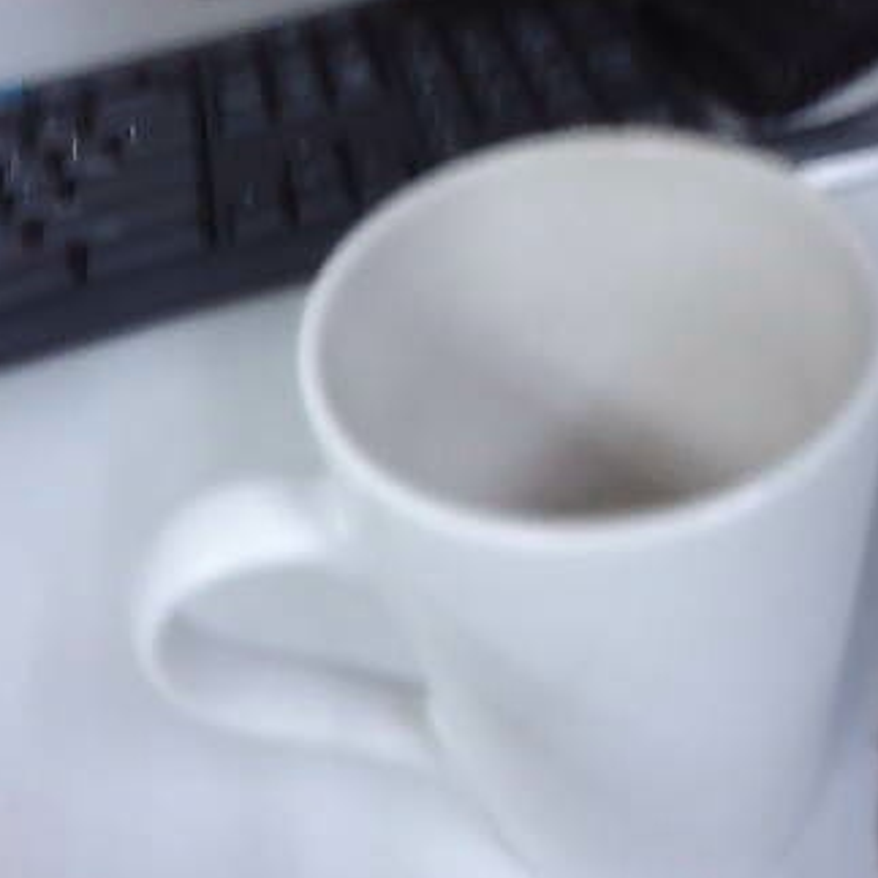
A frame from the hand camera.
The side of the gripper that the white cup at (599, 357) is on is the right.
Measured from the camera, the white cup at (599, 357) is 22 cm away.
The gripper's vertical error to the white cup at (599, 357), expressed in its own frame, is 4 cm down.
